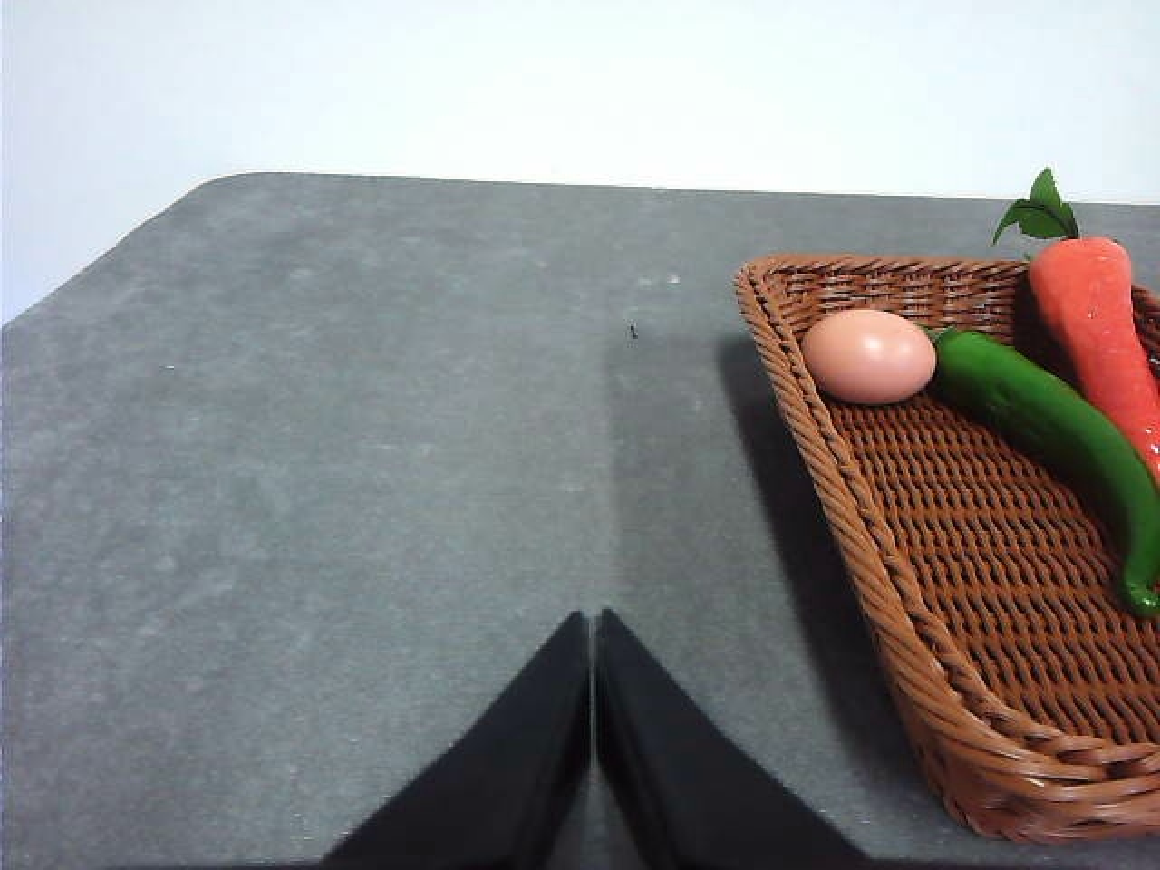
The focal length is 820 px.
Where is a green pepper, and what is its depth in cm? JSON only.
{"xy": [985, 379], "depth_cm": 38.5}
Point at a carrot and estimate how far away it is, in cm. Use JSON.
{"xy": [1081, 276], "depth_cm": 39.2}
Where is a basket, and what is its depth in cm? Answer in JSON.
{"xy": [1021, 678], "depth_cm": 26.8}
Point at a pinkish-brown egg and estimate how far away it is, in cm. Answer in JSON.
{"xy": [867, 354], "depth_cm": 39.1}
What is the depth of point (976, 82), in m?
0.692
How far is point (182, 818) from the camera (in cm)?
23.4
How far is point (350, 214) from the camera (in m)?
0.668
